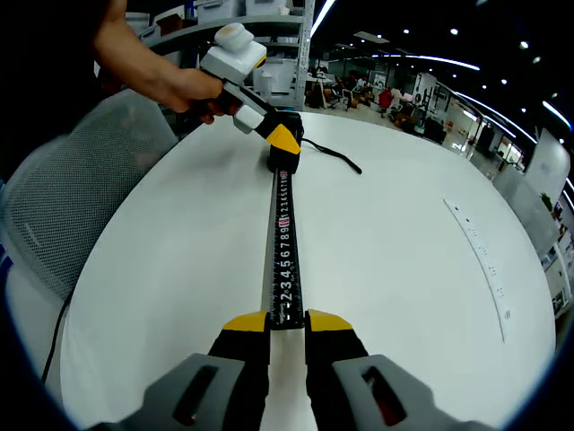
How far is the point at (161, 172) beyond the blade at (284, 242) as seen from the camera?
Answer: 10.5 centimeters
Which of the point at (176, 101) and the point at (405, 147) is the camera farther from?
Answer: The point at (405, 147)
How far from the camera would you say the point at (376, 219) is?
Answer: 23.5 centimeters
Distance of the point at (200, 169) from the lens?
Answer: 28.8 centimeters
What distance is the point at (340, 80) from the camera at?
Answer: 381.7 centimeters
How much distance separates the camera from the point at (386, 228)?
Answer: 22.5 centimeters
